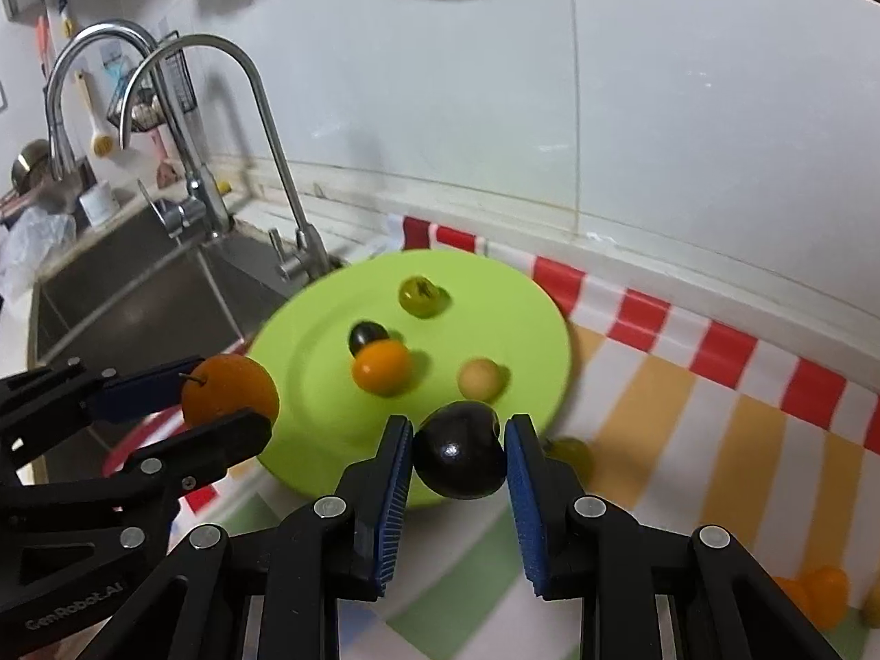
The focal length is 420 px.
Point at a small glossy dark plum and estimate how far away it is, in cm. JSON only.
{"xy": [459, 449], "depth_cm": 11.4}
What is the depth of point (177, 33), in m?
0.476
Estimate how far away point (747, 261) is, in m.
0.227
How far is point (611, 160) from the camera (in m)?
0.252
